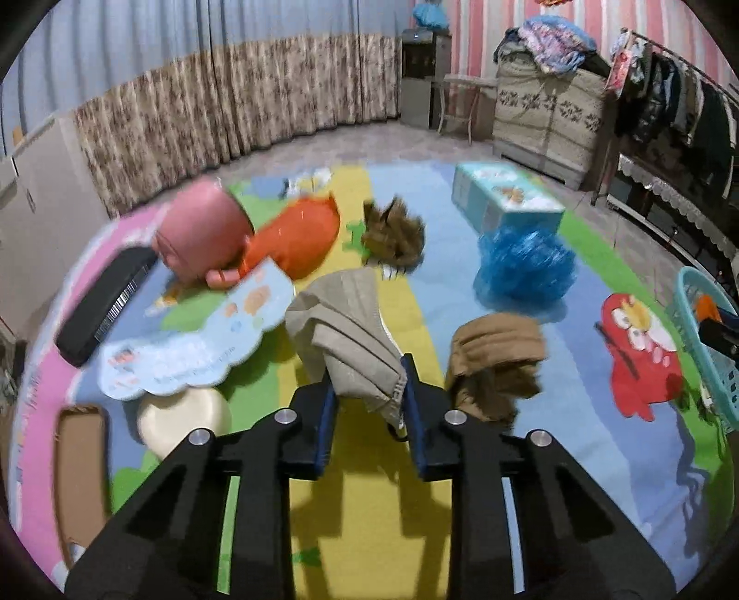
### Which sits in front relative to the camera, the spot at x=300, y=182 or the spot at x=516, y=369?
Closer: the spot at x=516, y=369

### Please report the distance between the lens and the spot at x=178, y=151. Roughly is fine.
1.5 m, roughly.

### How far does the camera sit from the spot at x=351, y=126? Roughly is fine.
I'd estimate 2.4 m.

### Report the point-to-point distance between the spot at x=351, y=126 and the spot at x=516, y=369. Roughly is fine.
They're about 2.8 m apart.

